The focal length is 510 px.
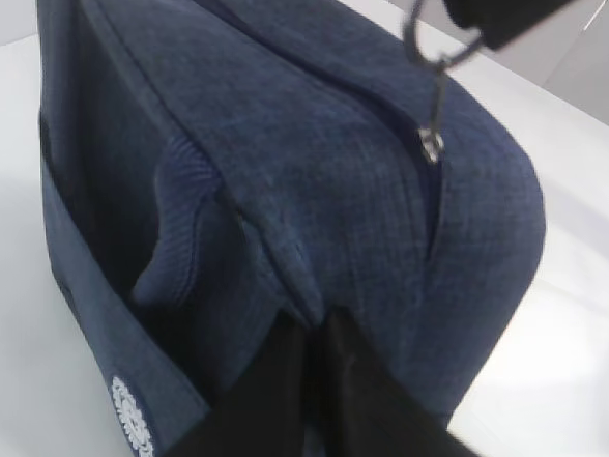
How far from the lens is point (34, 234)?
31.5 centimetres

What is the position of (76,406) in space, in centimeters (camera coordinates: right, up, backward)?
(-11.5, -9.0, -26.3)

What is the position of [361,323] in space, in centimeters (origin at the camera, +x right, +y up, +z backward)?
(1.3, -2.1, -11.4)

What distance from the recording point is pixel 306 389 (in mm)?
99

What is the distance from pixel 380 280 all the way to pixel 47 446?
0.710 ft

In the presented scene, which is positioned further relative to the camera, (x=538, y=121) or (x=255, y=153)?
(x=538, y=121)

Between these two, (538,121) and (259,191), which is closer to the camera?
(259,191)

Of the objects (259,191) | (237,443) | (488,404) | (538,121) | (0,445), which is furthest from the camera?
(538,121)

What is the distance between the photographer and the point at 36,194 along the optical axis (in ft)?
1.096

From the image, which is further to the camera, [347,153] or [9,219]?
[9,219]

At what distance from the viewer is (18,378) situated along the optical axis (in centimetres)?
26.4

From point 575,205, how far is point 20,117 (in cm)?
50.4

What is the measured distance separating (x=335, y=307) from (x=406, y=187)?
31 mm

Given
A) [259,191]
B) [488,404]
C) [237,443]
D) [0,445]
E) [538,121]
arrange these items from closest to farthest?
[237,443] < [259,191] < [0,445] < [488,404] < [538,121]

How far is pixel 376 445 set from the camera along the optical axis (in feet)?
0.225

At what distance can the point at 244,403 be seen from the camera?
0.261ft

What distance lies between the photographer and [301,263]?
0.341 ft

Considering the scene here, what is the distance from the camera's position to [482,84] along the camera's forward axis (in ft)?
2.045

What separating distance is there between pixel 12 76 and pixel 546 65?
2.193 feet

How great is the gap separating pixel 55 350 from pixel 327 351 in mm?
229

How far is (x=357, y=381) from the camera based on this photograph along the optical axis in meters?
0.086

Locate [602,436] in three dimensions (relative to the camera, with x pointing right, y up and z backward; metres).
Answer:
(0.200, -0.140, -0.350)

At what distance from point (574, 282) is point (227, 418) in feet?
1.440
